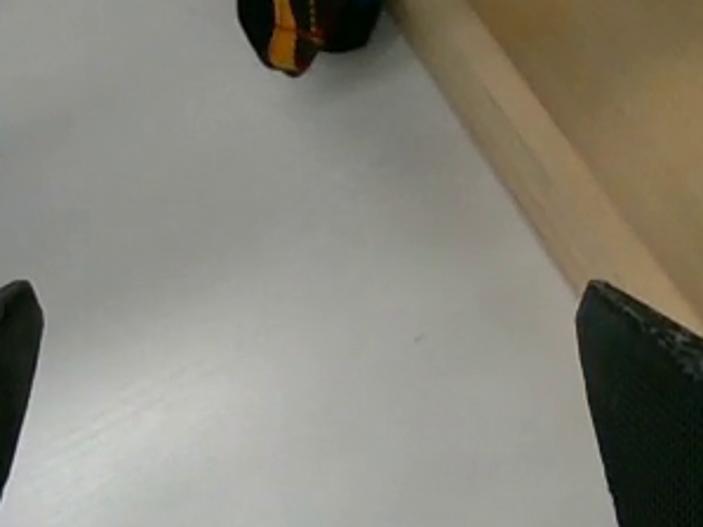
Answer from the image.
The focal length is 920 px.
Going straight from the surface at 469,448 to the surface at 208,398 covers 4.2in.
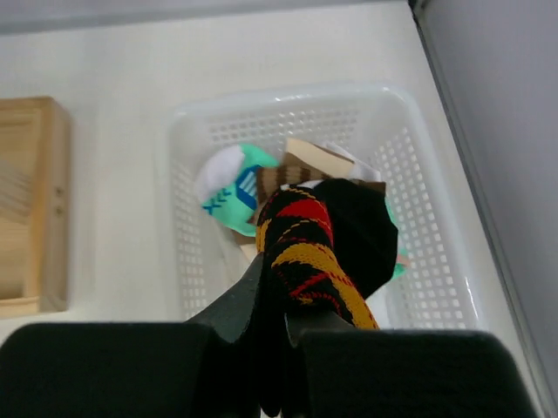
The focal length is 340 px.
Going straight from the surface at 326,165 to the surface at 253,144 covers 3.4in.
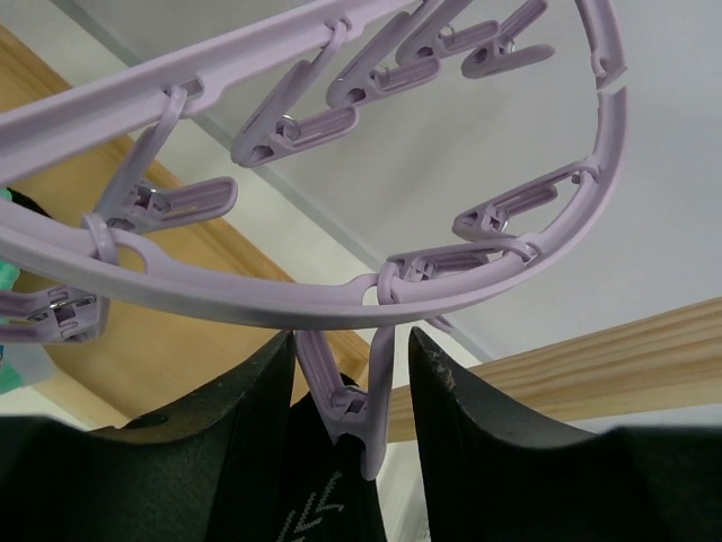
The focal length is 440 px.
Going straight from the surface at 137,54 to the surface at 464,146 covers 17.7in.
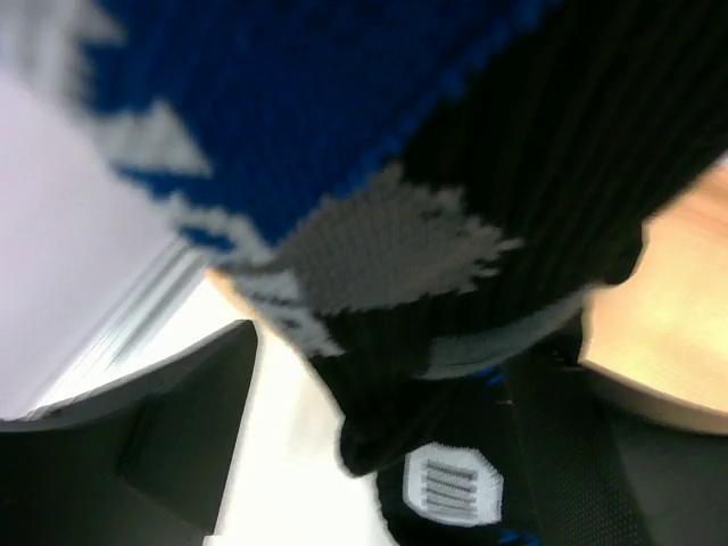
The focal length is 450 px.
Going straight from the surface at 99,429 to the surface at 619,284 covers 12.0in.
